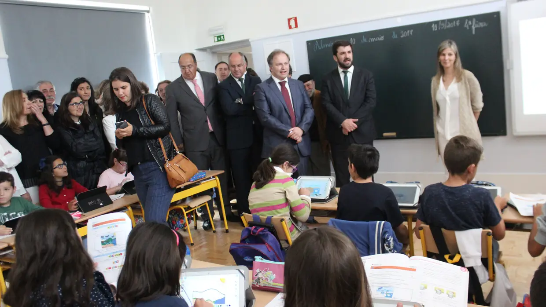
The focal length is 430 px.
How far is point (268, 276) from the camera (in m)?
1.795
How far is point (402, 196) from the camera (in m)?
2.670
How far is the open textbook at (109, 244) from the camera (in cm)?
229.3
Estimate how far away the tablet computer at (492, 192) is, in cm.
246.1
